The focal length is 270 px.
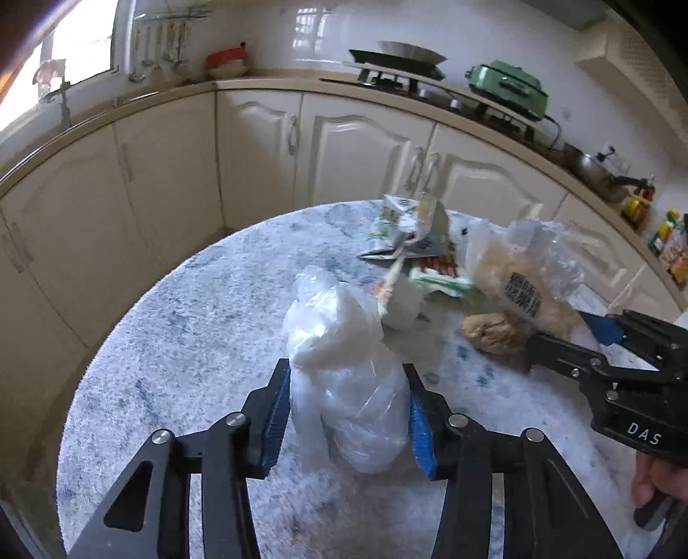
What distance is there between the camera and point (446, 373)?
15.7 centimetres

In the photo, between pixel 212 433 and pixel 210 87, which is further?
pixel 210 87

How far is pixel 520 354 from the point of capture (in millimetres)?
174

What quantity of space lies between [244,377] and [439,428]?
0.337 feet

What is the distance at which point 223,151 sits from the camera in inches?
35.26

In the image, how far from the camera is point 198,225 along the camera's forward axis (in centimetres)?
103.5

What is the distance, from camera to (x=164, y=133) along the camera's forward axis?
63.8 cm

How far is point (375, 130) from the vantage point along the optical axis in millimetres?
648

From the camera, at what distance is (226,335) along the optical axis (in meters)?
0.151

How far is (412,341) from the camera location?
0.551 feet

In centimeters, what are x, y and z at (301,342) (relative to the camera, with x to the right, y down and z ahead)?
(-1.6, 1.5, 10.0)

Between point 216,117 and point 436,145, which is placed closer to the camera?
point 436,145

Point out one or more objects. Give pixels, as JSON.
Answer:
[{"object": "green appliance", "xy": [508, 86]}, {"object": "crumpled clear plastic bag", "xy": [344, 369]}]

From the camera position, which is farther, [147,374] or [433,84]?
[433,84]

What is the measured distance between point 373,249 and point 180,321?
0.146 metres

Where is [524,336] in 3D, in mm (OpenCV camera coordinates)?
(109, 21, 141)

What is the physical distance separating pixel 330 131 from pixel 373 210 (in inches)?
23.74

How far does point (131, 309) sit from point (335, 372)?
0.152 m
